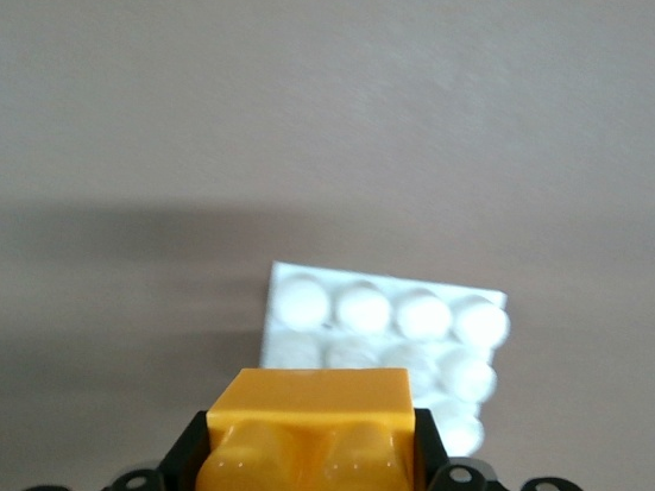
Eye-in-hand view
depth to the spot at pixel <140, 428>: 256 millimeters
the spot at pixel <638, 274> depth beyond the spot at pixel <152, 82>: 37 millimeters
straight-line distance the spot at pixel <140, 428> to the spot at pixel <503, 35>: 286 millimeters
the spot at pixel <90, 342> depth from viewpoint: 245 millimeters
